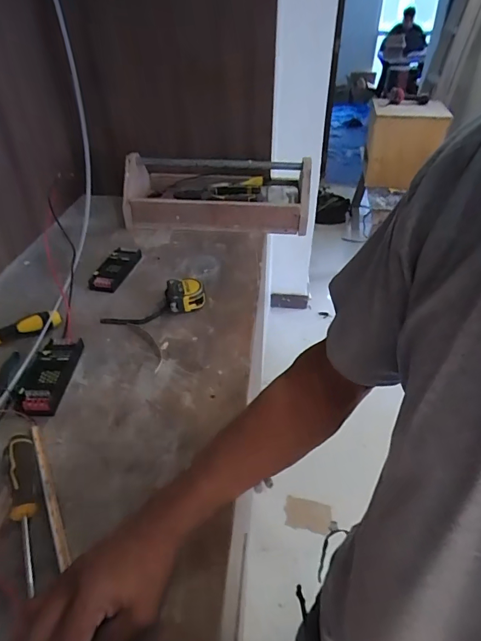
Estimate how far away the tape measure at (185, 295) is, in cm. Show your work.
Endpoints: (164, 295), (205, 295)
Real size ~ 7.6 cm
Size in pixels = 205 - 164 = 41 px
Focal length ~ 410 px
Distance from the camera = focal length * real size / size in pixels = 410 * 7.6 / 41 = 76.0 cm
